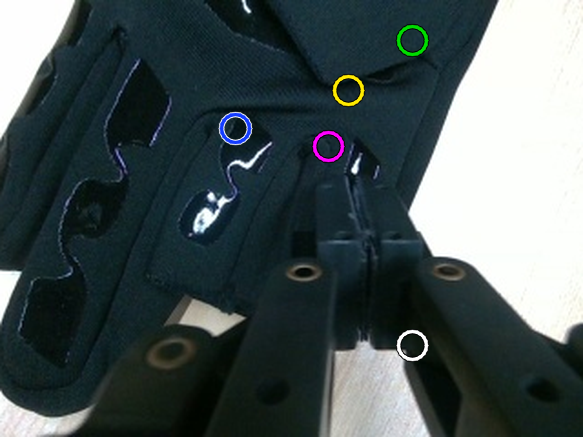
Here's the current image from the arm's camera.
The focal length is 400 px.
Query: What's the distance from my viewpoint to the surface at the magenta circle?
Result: 9.8 centimetres
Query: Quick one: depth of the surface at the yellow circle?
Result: 10.3 centimetres
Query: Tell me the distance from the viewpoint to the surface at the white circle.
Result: 7.9 centimetres
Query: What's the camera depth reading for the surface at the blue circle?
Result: 9.2 centimetres
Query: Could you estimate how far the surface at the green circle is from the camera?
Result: 11.3 centimetres
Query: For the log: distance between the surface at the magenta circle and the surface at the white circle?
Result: 5.0 centimetres
